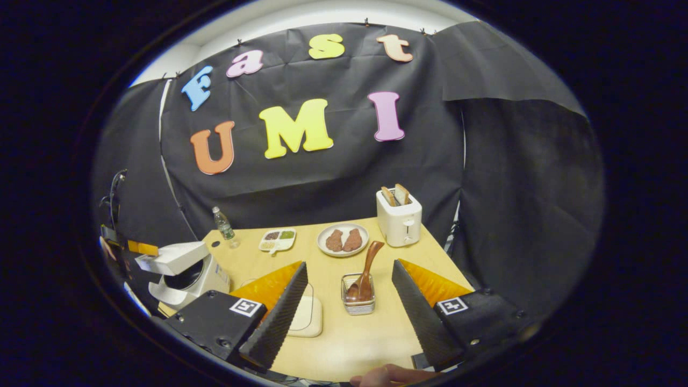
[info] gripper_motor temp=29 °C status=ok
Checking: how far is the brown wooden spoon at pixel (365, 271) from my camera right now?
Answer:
0.364 m
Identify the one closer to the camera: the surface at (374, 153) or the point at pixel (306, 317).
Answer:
The point at pixel (306, 317)
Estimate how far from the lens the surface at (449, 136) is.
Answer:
0.818 m
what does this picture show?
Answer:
a fisheye view of a gripper reaching over a wooden table with a toaster, a plate of food and a container with a spoon in it, in front of a black curtain with colourful letters.
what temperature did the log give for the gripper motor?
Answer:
29 °c
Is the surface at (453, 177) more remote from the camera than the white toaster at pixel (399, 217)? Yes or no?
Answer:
Yes
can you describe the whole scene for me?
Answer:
a two-jawed gripper with orange and black fingers is held over a light wooden table. on the table are a white toaster with bread in it, a plate with brown pieces of food, a small divided dish, a bottle and a clear container holding a brown spoon. behind it all hangs a black curtain with big colourful letters spelling fast umi.
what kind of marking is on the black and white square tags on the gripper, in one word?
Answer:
fiducial
